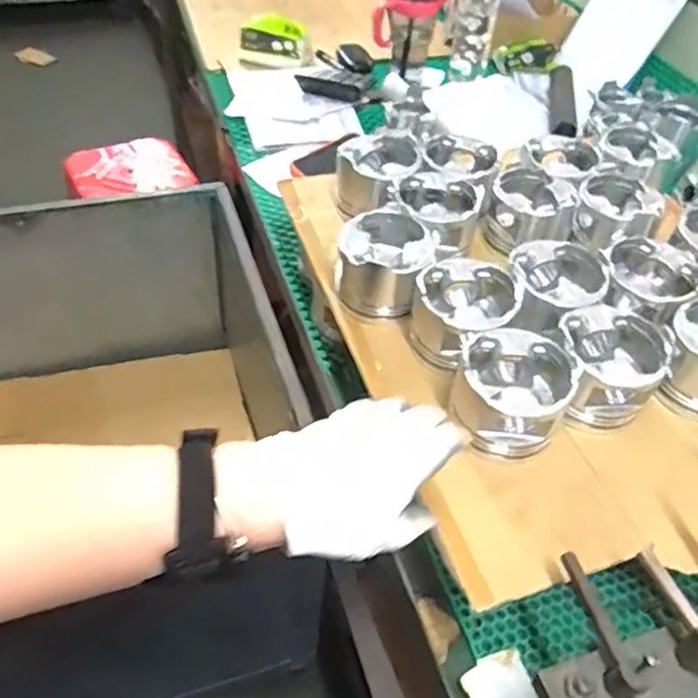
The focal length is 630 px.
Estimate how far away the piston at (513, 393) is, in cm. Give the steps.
Endpoints: (449, 392), (575, 392)
Real size ≈ 11.5 cm
Apparent size = 575 - 449 = 126 px
Depth = focal length * real size / apparent size = 630 * 11.5 / 126 = 57.5 cm
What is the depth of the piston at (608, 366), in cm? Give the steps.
Endpoints: (605, 304), (605, 429)
Real size ≈ 12.1 cm
Apparent size = 429 - 304 = 125 px
Depth = focal length * real size / apparent size = 630 * 12.1 / 125 = 61.0 cm
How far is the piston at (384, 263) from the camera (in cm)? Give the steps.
Endpoints: (385, 207), (385, 318)
Real size ≈ 12.1 cm
Apparent size = 318 - 207 = 111 px
Depth = focal length * real size / apparent size = 630 * 12.1 / 111 = 68.7 cm
